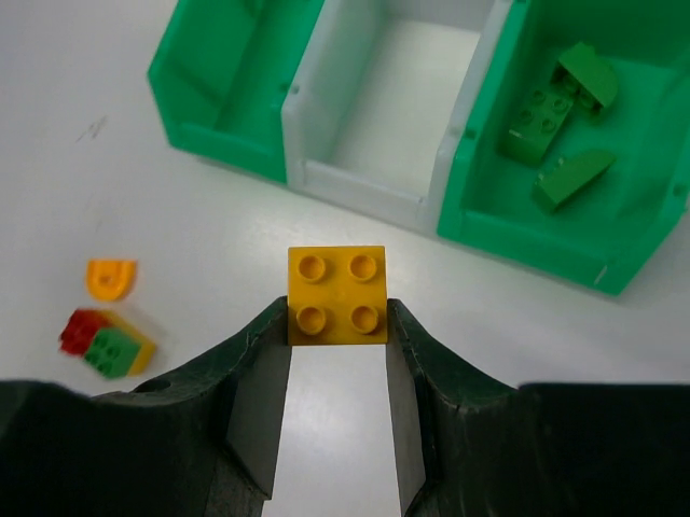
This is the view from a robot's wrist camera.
Prompt: What camera-frame translation would place the bins at column 216, row 145 exactly where the white bin at column 361, row 189 is (left/right, up/down, forward/back)?
(a) 4.6 in left, 1.6 in down and 1.6 in back
(b) 4.6 in left, 1.6 in up and 1.6 in back
(c) 4.6 in right, 1.6 in up and 1.6 in back
(d) 4.6 in right, 1.6 in down and 1.6 in back
Response: (d) 4.6 in right, 1.6 in down and 1.6 in back

Prompt: Someone wants to drag the bins at column 216, row 145 to the orange brick at column 336, row 293. Do they drag it right or left in the picture?
(a) right
(b) left
Response: (a) right

Prompt: I need to know whether the orange brick at column 336, row 293 is narrow enough for fingers that open to 2 in. Is it?
(a) Yes
(b) No
Response: (a) Yes

Prompt: For reaching the bins at column 216, row 145, does the orange brick at column 336, row 293 go up or down in the picture?
(a) up
(b) down
Response: (a) up

Prompt: which direction in depth does the orange brick at column 336, row 293 travel to get to the white bin at column 361, row 189: farther from the camera or closer to it?
(a) closer
(b) farther
Response: (b) farther

